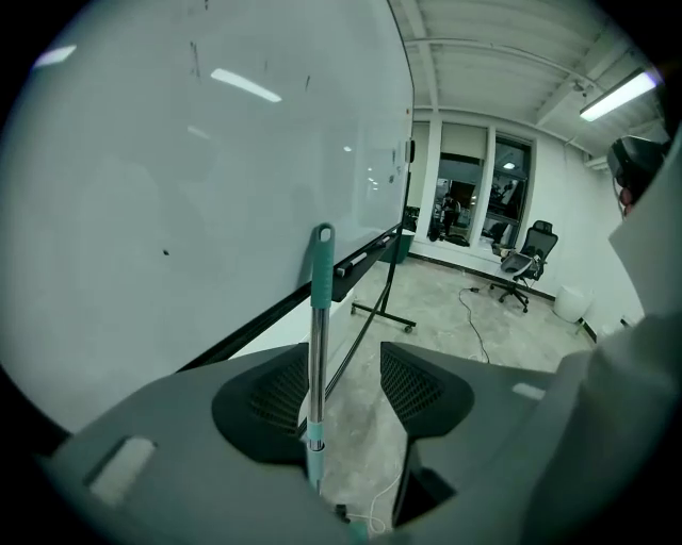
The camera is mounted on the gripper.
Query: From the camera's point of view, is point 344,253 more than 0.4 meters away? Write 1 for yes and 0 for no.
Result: 0
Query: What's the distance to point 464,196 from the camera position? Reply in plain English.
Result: The depth of point 464,196 is 2.26 meters.
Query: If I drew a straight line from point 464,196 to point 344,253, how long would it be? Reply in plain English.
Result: Measured in 3D, the distance from point 464,196 to point 344,253 is 3.11 meters.
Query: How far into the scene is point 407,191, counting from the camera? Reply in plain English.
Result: The distance between the lens and point 407,191 is 0.89 meters.
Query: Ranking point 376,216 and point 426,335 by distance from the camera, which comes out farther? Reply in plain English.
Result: In this photo, of point 376,216 and point 426,335, the more distant one is point 426,335.
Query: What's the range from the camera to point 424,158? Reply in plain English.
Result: Relative to the camera, point 424,158 sits at a depth of 2.33 meters.
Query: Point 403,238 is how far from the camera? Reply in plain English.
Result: In this image, the depth of point 403,238 is roughly 2.33 meters.
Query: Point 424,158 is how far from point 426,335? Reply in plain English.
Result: Measured in 3D, the distance from point 426,335 to point 424,158 is 2.83 meters.
